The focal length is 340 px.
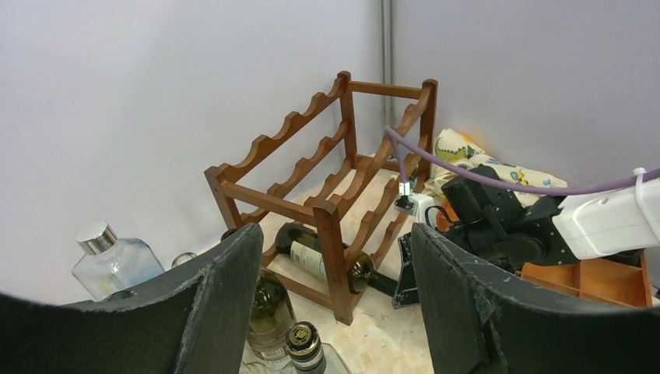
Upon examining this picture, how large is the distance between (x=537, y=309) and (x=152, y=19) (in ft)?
2.134

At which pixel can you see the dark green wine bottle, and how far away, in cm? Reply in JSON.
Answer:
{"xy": [307, 256], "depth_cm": 61.5}

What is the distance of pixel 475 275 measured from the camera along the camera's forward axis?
86mm

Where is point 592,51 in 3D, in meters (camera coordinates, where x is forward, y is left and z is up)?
(0.567, -0.439, 0.232)

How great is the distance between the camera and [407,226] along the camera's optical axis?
0.747 m

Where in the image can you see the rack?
(311, 179)

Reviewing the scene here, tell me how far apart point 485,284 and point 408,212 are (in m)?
0.433

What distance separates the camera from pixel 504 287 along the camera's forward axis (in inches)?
3.05

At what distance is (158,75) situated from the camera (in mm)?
575

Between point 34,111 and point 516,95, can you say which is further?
point 516,95

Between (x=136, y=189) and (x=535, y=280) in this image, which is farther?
(x=136, y=189)

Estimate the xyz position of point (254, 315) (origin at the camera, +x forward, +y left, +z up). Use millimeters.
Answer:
(404, 97, -155)

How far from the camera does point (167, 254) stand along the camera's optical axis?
0.727 metres

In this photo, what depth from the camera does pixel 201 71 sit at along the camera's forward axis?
0.618 metres

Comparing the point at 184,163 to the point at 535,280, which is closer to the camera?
the point at 535,280

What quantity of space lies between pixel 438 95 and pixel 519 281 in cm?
80.9

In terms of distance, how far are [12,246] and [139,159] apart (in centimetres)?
23.0

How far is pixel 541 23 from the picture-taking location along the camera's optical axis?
60.4 cm

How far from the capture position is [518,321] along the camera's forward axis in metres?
0.060
